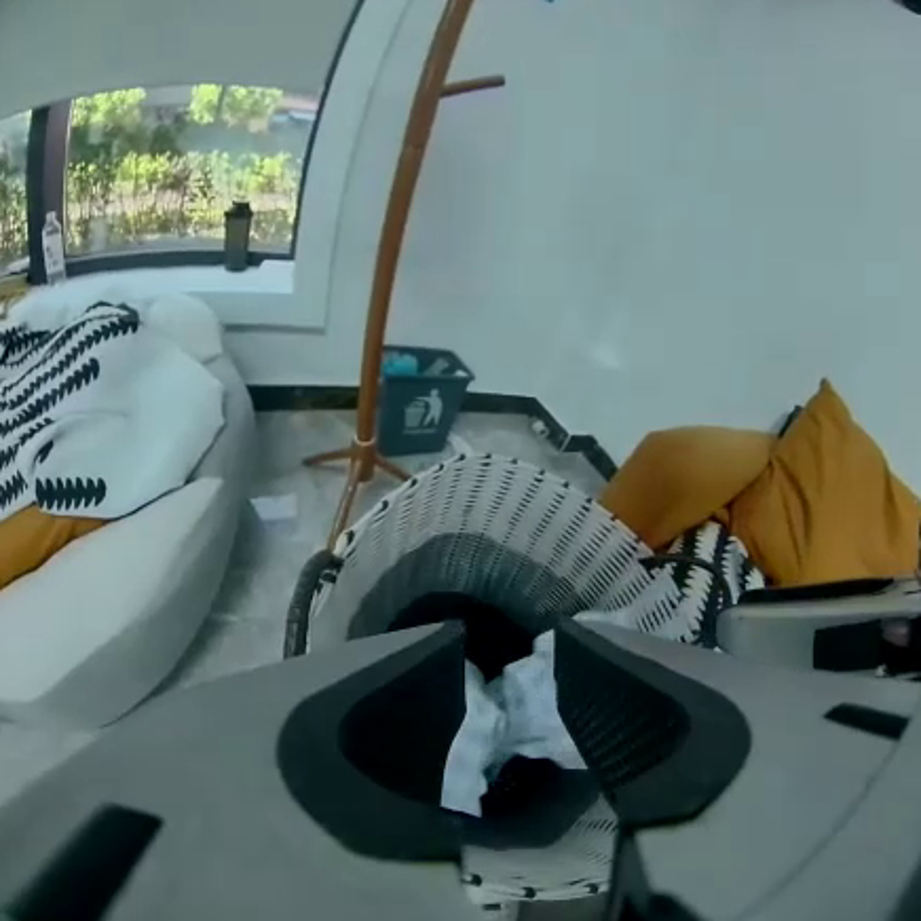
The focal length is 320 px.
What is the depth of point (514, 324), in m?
1.05
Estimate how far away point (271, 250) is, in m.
0.77
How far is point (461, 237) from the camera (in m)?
0.79
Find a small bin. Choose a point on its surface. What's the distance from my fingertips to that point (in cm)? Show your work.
Where the fingertips would meet: pixel (521, 612), depth ≈ 11.0 cm
Small bin: pixel (425, 387), depth ≈ 80.7 cm
Forward = object depth - fingertip depth = 80.7 - 11.0 = 69.7 cm
Right of the fingertips ≈ -20.1 cm
Down from the fingertips ≈ -25.6 cm
Total distance = sqrt(forward^2 + right^2 + down^2) = sqrt(69.7^2 + (-20.1)^2 + (-25.6)^2) = 76.9 cm
